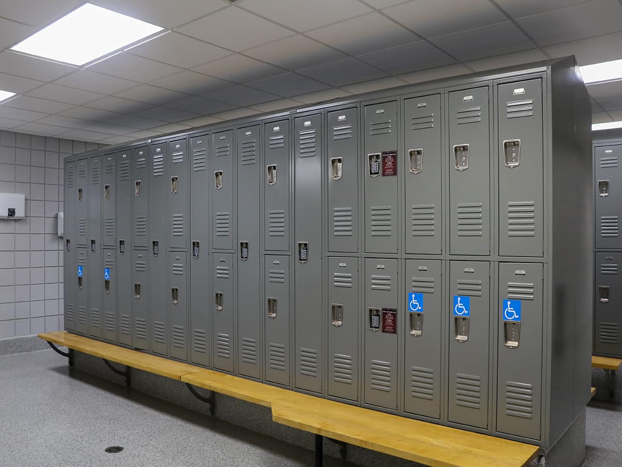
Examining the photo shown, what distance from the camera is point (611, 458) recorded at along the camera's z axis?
3.89m

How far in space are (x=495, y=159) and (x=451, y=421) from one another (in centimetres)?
166

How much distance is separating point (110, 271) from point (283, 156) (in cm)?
292

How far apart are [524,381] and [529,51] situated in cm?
253

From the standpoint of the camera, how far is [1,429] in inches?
169

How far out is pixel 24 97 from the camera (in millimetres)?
5297

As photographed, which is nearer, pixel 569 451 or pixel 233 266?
pixel 569 451

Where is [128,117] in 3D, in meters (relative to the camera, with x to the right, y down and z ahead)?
(-2.20, -1.40, 6.18)

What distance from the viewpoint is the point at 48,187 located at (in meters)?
7.48

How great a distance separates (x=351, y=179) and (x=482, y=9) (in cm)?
138

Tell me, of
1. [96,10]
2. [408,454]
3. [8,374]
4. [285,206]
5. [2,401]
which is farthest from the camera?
[8,374]

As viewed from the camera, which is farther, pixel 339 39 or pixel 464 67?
pixel 464 67

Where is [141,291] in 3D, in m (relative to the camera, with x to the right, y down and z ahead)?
(-1.81, 0.62, 5.44)

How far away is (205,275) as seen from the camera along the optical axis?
4746 mm

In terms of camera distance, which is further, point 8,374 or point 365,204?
point 8,374

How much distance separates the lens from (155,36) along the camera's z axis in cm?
362

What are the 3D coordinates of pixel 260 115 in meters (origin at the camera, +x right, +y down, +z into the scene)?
(-0.42, -0.98, 4.28)

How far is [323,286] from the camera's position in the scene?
12.7 feet

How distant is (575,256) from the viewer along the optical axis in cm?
339

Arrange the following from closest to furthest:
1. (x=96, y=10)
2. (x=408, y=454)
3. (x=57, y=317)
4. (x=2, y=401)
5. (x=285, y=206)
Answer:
(x=408, y=454) → (x=96, y=10) → (x=285, y=206) → (x=2, y=401) → (x=57, y=317)

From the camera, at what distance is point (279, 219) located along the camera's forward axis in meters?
4.15

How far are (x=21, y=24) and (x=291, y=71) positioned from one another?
204 cm

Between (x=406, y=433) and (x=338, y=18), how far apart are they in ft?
8.66
